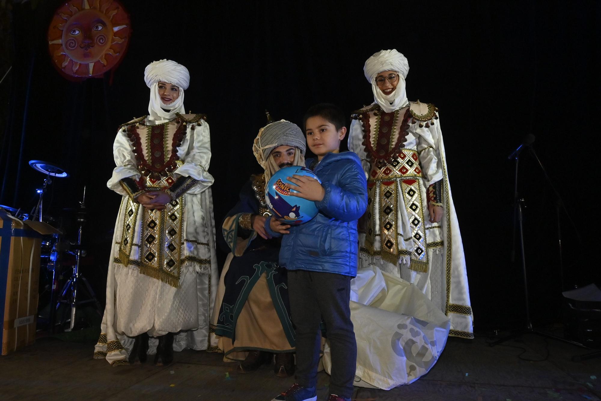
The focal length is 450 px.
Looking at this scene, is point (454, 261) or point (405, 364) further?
point (454, 261)

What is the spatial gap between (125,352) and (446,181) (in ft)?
7.97

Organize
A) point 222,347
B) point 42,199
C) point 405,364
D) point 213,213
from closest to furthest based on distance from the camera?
1. point 405,364
2. point 222,347
3. point 213,213
4. point 42,199

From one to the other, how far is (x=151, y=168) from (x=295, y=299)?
5.21 feet

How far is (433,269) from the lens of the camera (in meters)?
3.08

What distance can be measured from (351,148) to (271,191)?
1442mm

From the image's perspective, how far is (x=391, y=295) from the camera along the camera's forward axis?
278 centimetres

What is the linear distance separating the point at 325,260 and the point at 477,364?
1.49 meters

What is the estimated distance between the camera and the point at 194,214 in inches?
125

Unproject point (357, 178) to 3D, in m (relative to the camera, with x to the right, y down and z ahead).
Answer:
(0.25, -0.10, 2.01)

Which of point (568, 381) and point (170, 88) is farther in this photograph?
point (170, 88)

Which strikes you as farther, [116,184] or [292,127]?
[116,184]

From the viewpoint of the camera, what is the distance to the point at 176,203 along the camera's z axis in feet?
10.1

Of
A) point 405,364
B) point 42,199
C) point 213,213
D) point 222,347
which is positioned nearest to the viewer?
point 405,364

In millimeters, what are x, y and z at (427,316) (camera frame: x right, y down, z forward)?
(731, 668, 2588)

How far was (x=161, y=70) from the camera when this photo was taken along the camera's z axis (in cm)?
319

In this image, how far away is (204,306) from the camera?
3.24 m

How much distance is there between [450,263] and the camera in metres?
3.04

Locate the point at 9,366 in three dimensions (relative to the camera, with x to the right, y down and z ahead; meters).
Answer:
(-1.81, 1.03, 2.79)

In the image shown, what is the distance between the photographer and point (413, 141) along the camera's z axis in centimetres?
302

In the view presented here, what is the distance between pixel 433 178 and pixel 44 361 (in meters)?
2.81

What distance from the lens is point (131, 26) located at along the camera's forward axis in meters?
4.44

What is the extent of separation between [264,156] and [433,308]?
1318 mm
